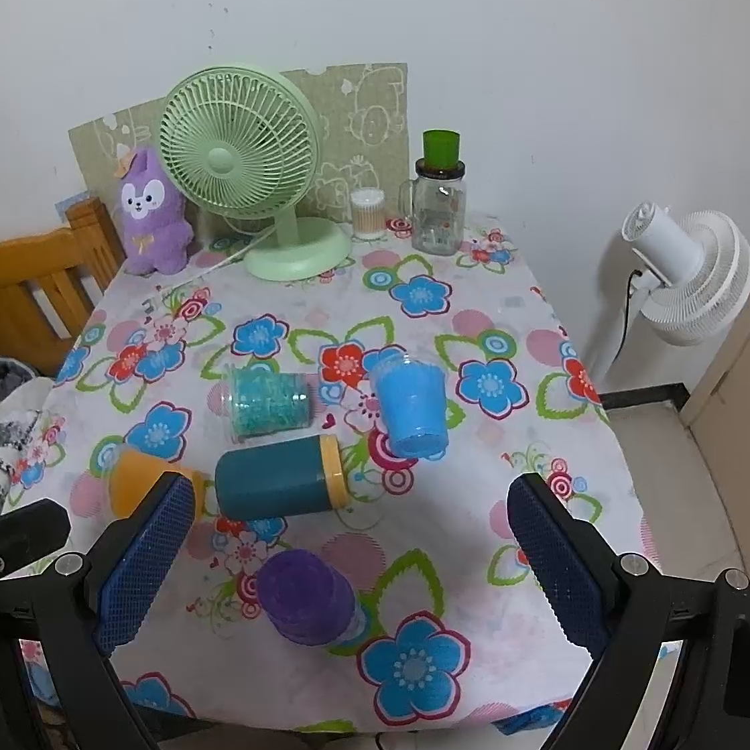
With image x growing to the right, if the target is the orange cup at (x=133, y=488) and the gripper is at the teal glitter cup at (x=270, y=405), is the error (target x minus gripper x) positive or negative?
negative
If a text caption were centered exactly between the orange cup at (x=133, y=488) and the purple cup at (x=307, y=596), on which side of the caption would the purple cup at (x=307, y=596) be: right or left?
right
Sweeping the teal glitter cup at (x=270, y=405) farther from the light blue cup at (x=412, y=405): fingers go on which side of the teal glitter cup at (x=270, y=405), right or left, in the camera view?
right
Would `dist(the purple cup at (x=307, y=596)) > dist(the teal glitter cup at (x=270, y=405))` evaluate to true, with dist measured from the camera?
no
